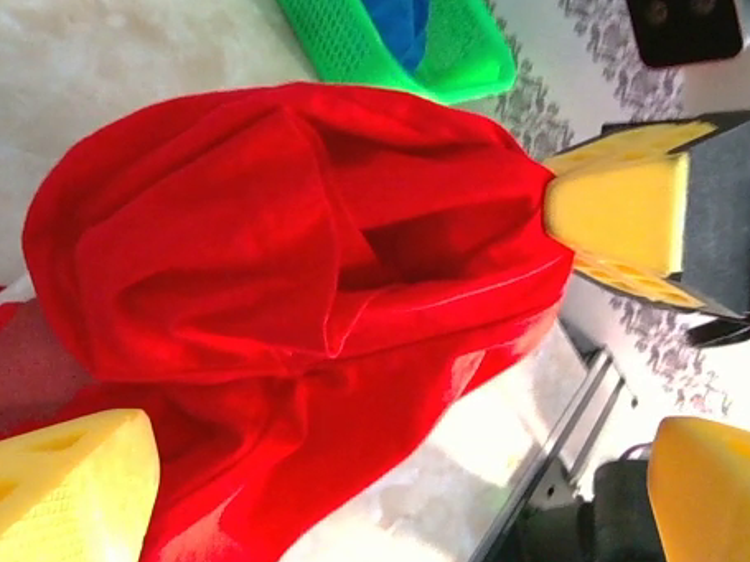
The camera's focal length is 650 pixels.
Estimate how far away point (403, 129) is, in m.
0.19
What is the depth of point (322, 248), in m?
0.18
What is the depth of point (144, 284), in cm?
19.0
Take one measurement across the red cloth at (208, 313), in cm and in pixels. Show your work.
Actual size ≈ 15.1 cm
Opposite edges: (69, 153), (362, 489)
Apparent size = sqrt((362 - 69)^2 + (489 - 153)^2) = 446 px
